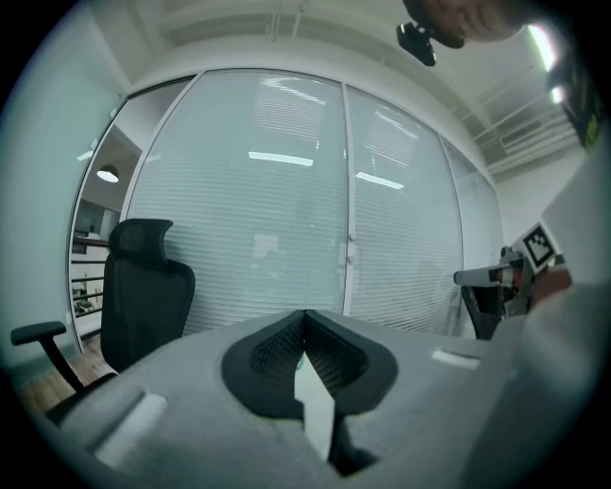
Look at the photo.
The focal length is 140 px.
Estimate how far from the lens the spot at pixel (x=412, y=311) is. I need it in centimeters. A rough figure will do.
65cm or so.

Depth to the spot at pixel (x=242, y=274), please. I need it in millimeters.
The camera is 521mm from the spot at pixel (x=242, y=274).

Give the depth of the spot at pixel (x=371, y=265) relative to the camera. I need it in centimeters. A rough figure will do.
Around 62cm.

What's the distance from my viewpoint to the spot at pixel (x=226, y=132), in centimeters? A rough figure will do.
55cm from the camera.

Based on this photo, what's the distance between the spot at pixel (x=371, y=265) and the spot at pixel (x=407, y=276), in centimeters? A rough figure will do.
They're about 25cm apart.

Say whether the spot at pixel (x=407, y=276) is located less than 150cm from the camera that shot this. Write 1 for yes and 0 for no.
1

